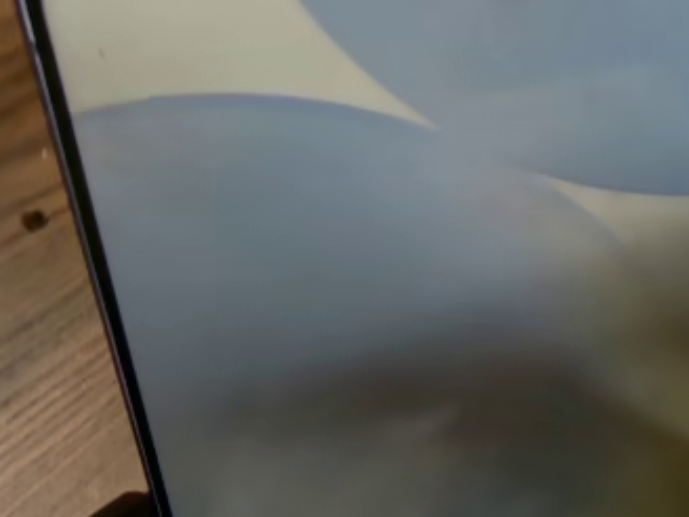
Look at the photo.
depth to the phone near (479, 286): 6 cm.
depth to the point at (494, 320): 6 cm.
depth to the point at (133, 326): 7 cm.
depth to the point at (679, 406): 7 cm.
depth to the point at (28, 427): 15 cm.
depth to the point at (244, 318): 7 cm.
